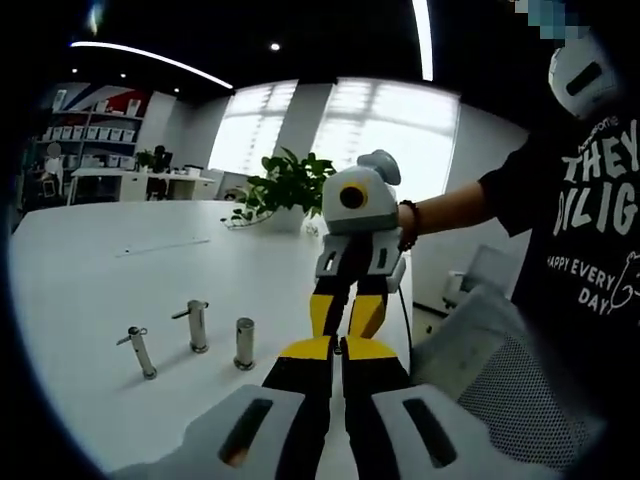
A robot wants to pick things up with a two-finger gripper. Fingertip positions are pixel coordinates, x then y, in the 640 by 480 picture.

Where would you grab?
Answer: [[226, 340], [262, 345]]

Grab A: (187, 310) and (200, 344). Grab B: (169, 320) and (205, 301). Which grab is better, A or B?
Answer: A

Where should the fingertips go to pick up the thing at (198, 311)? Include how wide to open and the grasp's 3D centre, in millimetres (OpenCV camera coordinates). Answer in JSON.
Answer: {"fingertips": [[163, 331], [221, 320]], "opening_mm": 78, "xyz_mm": [-159, 94, 188]}

